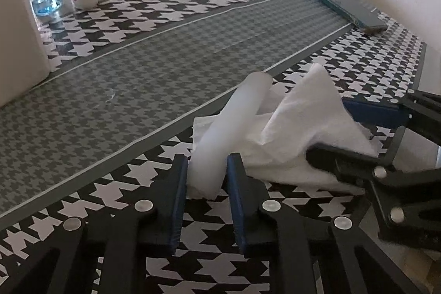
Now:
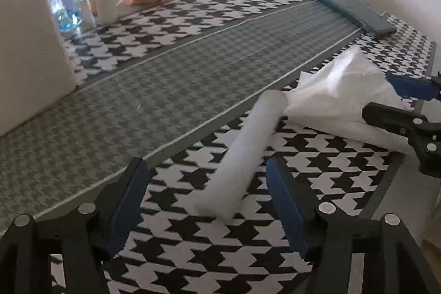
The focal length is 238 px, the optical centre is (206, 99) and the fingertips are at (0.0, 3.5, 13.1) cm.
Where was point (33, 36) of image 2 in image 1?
[6, 20]
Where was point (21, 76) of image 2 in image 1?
out of view
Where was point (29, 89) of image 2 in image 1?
[0, 76]
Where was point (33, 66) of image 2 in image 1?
[4, 51]
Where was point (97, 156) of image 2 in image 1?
[67, 149]
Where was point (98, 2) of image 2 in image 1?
out of view
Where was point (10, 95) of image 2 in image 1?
out of view
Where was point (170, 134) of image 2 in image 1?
[144, 128]
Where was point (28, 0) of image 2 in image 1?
out of view
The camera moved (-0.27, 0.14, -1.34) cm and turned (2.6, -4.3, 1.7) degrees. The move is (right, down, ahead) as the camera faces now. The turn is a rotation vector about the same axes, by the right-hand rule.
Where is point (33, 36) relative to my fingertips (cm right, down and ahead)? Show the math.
In image 1: (6, 20)
Lens distortion: too large to triangulate
Depth ≈ 14.4 cm
Right of the camera ≈ -13.4 cm
Down from the camera ≈ -4.9 cm
From the fingertips = (right, down, depth) - fingertips = (-13.4, -4.9, 14.4) - (0.0, 3.5, 13.1) = (-13.4, -8.4, 1.3) cm
Between the fingers? no
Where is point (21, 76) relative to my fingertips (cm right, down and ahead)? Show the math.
In image 1: out of view, so can't triangulate
Depth ≈ 15.2 cm
Right of the camera ≈ -15.3 cm
Down from the camera ≈ -1.9 cm
From the fingertips = (right, down, depth) - fingertips = (-15.3, -1.9, 15.2) - (0.0, 3.5, 13.1) = (-15.3, -5.4, 2.1) cm
Between the fingers? no
